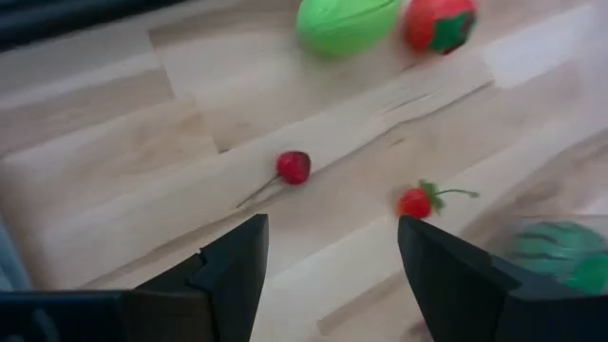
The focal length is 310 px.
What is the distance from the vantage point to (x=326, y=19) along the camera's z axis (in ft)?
0.58

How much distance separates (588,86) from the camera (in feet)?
0.96

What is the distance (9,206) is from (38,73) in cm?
7.5

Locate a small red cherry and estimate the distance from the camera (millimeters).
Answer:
(294, 166), 194 millimeters

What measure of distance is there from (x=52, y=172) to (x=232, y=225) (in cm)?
10.5

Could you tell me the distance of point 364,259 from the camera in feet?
0.73

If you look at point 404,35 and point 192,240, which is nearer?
point 192,240

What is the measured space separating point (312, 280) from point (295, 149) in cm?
9.1

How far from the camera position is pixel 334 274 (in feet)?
0.71

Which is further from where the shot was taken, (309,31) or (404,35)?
(404,35)

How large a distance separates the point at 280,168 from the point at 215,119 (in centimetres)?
5.3

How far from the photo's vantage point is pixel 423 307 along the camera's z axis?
89 millimetres

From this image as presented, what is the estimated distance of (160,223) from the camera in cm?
18.7

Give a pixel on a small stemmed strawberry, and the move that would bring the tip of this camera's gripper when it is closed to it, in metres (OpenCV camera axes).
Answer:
(416,201), offset (0.068, 0.001, 0.108)

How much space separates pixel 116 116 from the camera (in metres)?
0.18

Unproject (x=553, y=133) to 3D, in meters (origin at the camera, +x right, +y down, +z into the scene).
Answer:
(0.226, -0.037, 0.279)

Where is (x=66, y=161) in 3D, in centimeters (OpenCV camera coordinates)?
(-13.7, -0.7, 17.4)

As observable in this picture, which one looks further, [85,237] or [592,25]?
[592,25]

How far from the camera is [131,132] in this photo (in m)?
0.18
